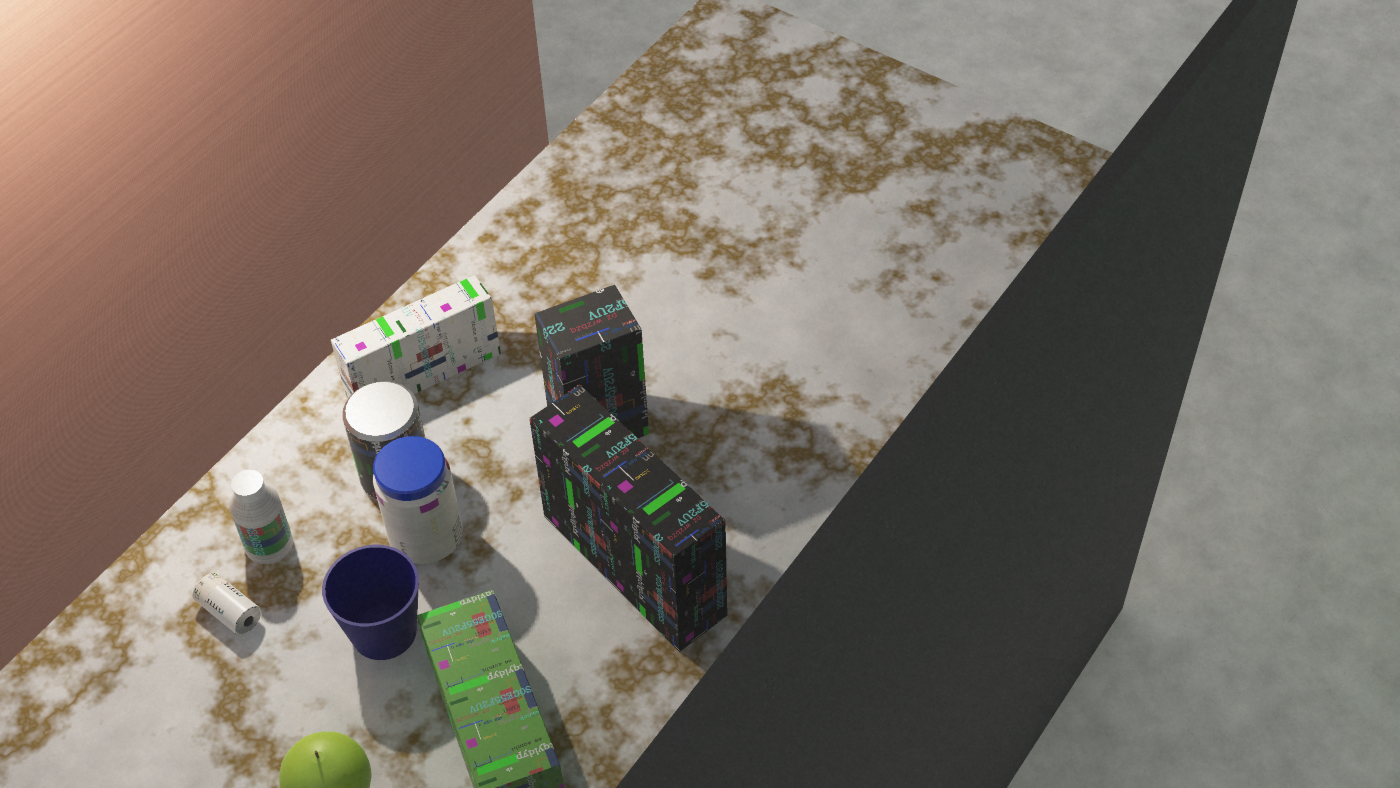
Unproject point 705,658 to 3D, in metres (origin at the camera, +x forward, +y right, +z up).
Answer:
(1.784, 0.005, -0.250)

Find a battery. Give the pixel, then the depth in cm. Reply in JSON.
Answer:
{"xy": [227, 603], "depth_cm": 179.6}

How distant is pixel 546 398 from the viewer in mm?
1937

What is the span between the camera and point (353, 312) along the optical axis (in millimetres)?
2641

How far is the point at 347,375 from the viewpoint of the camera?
6.312ft

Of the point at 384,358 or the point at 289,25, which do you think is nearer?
the point at 384,358

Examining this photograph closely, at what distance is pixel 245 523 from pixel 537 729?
0.367 meters

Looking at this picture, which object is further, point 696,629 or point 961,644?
point 961,644

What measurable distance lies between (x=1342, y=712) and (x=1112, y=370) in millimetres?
1017

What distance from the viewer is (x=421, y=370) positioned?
1.970 m

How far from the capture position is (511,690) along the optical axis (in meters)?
1.690

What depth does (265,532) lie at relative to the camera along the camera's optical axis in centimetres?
182.2

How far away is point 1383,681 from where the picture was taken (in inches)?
107.80

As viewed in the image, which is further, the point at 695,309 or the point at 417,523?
the point at 695,309

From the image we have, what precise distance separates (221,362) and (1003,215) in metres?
1.019

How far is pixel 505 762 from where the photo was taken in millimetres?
1646

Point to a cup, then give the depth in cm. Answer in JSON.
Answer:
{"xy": [374, 598], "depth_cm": 181.6}

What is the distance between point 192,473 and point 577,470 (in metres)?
0.937

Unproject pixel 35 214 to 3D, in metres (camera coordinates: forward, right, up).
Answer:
(2.033, -0.716, 0.193)
